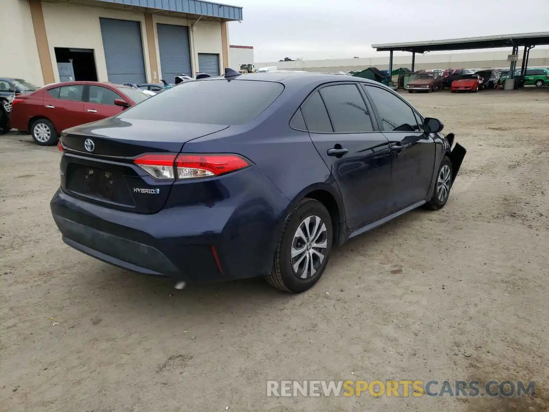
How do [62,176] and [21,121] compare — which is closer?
[62,176]

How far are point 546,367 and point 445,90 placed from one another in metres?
36.8

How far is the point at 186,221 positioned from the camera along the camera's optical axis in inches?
101

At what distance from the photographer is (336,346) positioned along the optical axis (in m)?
2.69

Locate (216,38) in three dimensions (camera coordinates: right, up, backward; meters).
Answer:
(-3.40, 9.85, -25.02)

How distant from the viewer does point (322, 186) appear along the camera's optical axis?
3184mm

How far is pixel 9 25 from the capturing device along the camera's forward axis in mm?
16031

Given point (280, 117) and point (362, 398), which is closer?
point (362, 398)

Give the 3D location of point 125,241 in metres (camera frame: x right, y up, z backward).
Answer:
(-0.95, -0.23, -2.70)

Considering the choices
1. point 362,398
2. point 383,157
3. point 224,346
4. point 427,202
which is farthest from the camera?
point 427,202

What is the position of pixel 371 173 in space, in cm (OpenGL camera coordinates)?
(85, 28, -372)

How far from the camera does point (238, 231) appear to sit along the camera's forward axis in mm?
2639

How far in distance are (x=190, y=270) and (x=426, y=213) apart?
11.9 feet

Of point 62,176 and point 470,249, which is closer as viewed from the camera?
point 62,176

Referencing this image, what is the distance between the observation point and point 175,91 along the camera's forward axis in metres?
3.79

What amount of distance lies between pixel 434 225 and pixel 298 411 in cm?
328

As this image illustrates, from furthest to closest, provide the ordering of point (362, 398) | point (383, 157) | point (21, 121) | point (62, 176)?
point (21, 121)
point (383, 157)
point (62, 176)
point (362, 398)

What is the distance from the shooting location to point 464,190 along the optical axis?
6.34m

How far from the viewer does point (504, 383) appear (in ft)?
7.79

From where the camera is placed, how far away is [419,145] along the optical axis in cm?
446

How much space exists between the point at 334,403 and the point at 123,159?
73.9 inches

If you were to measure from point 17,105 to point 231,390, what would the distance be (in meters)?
10.2

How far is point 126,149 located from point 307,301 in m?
1.69
